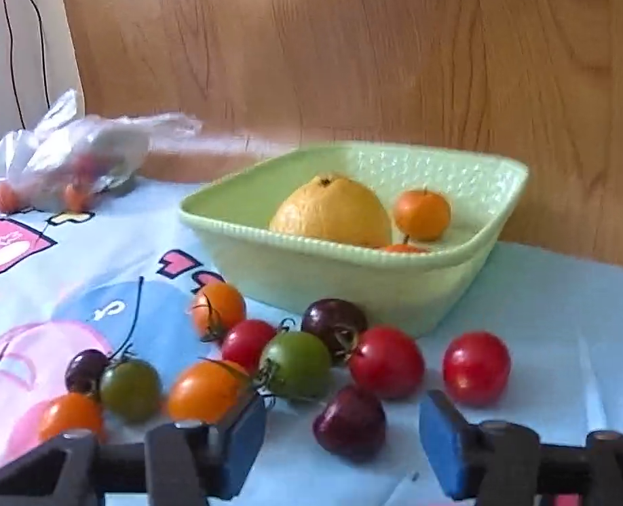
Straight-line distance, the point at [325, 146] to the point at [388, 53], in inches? My estimate is 3.3 in.
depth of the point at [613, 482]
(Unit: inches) 2.5 in.
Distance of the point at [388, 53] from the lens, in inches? Depth: 13.8 in.
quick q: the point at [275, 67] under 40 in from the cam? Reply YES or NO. YES
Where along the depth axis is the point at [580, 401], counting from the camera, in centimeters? Somewhere near 17.3 cm.
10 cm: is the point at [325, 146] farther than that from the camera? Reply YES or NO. YES
